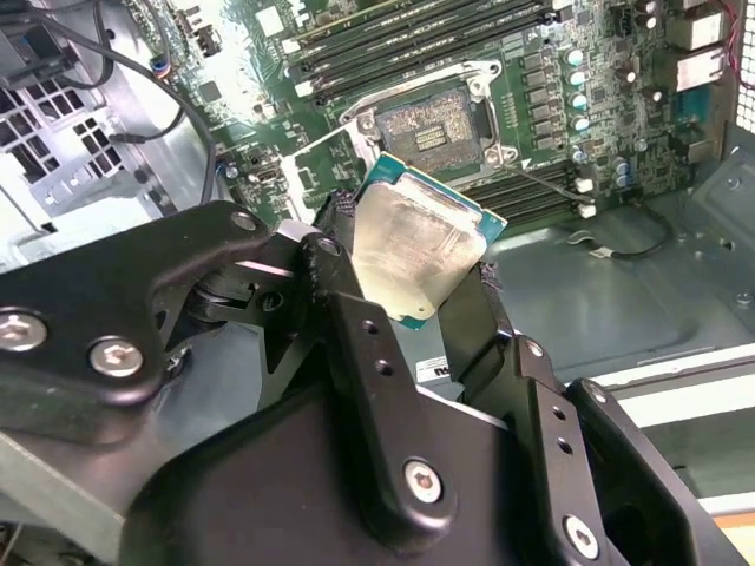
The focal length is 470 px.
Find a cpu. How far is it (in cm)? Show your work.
Location: (419, 252)
Endpoints: (354, 214), (463, 276)
Size in the image = √((463 - 354)² + (276 - 214)²) = 125 px
Actual size ≈ 4.1 cm
Distance from the camera = focal length · actual size / size in the image = 470 · 4.1 / 125 = 15.4 cm
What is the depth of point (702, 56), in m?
0.244
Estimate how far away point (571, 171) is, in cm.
30.4
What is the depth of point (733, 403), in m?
0.225
